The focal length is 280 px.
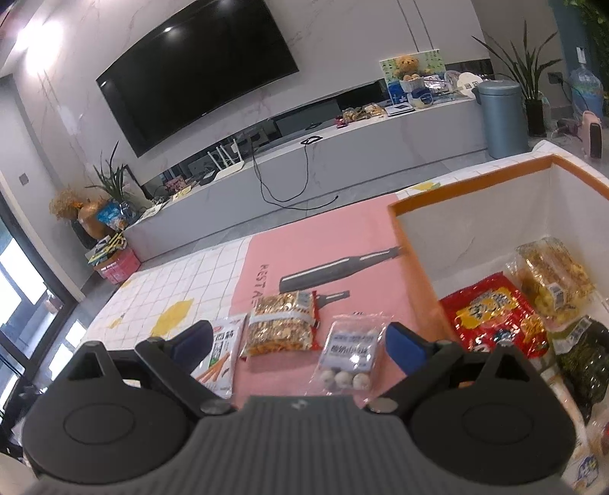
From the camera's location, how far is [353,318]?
11.48 inches

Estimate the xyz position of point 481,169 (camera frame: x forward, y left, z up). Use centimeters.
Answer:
(42.7, -33.4, 16.0)

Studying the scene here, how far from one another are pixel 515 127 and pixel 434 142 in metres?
0.458

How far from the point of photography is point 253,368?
11.75 inches

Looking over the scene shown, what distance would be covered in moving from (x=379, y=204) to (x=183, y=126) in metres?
1.465

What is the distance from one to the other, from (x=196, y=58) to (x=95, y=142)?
1.049m

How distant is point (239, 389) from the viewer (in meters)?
0.281

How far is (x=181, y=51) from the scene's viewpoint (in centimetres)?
117.1

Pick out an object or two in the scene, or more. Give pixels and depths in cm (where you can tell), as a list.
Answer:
- dark green packet (586, 362)
- yellow packet (556, 282)
- red packet (495, 316): 19.7 cm
- orange box (472, 190): 22.4 cm

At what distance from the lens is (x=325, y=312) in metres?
0.324

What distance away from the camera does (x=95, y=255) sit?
1.718 meters

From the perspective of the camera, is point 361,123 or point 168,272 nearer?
point 168,272

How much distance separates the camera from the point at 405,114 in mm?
1210

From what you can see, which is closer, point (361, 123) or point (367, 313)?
point (367, 313)

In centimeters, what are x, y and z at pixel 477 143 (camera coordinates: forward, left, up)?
(122.4, -95.8, 60.8)

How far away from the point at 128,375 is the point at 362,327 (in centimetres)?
23.6

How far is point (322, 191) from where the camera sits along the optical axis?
1503 mm

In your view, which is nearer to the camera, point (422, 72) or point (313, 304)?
point (313, 304)
